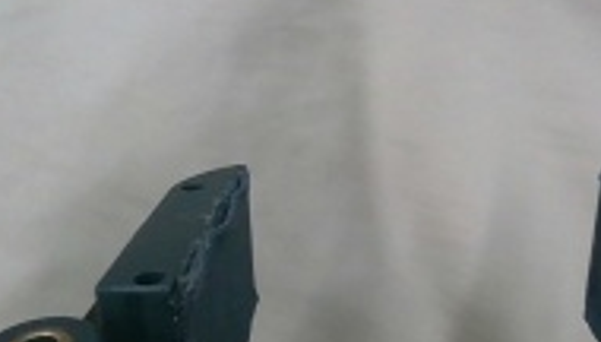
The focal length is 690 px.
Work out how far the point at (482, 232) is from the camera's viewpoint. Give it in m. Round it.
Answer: 0.18 metres
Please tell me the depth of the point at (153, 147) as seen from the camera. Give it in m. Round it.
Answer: 0.20 metres
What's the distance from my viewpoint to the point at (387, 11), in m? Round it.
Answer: 0.21 metres
